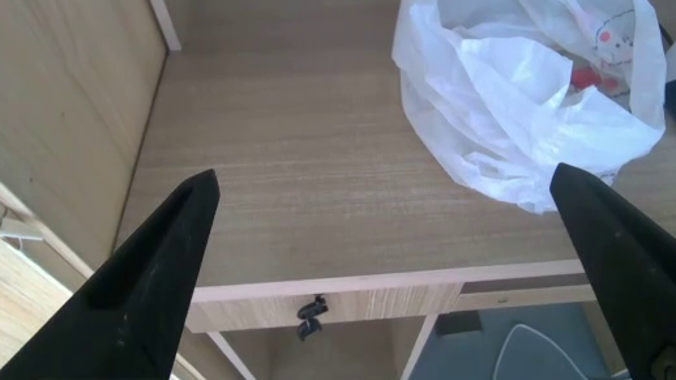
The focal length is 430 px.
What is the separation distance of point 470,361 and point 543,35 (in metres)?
0.71

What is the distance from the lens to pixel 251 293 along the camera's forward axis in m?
0.35

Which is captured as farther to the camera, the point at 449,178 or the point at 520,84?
the point at 449,178

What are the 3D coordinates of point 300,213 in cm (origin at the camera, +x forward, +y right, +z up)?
(37.7, -3.2, -2.2)

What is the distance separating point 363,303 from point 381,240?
8.0cm

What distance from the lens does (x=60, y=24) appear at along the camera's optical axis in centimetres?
30.8

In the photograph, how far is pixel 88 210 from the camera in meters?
0.33

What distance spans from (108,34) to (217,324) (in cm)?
28.8

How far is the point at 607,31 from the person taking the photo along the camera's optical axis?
435 millimetres

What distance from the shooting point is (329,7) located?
0.57 metres

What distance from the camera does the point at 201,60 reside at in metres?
0.50

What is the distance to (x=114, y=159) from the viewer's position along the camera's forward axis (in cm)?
37.2

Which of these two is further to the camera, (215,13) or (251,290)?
(215,13)

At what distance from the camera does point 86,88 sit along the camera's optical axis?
0.34 meters

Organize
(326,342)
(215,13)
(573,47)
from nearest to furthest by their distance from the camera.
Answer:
(573,47) < (215,13) < (326,342)

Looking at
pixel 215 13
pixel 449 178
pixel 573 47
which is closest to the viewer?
pixel 449 178

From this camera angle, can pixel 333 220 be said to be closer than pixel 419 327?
Yes

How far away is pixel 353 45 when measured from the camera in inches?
20.43

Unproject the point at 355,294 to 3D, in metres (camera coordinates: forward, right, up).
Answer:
(0.385, 0.016, -0.095)

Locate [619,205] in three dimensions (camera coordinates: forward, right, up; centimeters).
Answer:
(10.1, 6.8, -0.4)

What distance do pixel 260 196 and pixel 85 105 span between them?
0.15 meters

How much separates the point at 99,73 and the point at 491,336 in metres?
0.93

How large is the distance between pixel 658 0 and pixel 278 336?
33.13 inches
